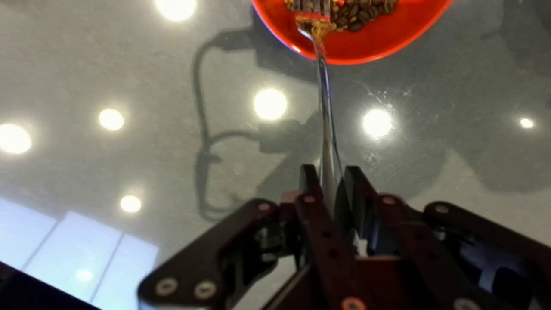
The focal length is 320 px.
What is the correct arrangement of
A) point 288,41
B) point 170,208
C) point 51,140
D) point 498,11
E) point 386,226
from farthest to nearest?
point 170,208
point 51,140
point 498,11
point 288,41
point 386,226

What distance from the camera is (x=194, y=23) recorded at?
9.73 inches

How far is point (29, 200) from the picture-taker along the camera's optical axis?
0.32m

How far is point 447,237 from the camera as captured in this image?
115 millimetres

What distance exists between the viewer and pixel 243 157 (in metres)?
0.31

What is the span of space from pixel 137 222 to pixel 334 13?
0.938 feet

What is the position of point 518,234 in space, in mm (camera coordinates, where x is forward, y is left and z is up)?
(107, -82, -27)

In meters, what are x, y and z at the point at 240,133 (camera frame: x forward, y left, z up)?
(0.298, 0.033, 0.021)

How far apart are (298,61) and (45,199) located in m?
0.29

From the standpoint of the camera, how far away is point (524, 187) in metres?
0.35

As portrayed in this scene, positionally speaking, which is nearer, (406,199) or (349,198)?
(349,198)

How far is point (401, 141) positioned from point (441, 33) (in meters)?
0.10

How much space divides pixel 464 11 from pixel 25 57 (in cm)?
35.4

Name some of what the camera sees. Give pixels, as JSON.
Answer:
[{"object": "silver fork", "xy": [323, 82]}]

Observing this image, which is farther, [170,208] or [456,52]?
[170,208]

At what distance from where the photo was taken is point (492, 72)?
11.06 inches

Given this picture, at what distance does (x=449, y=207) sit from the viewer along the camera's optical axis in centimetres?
12.0

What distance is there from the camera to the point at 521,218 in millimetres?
374
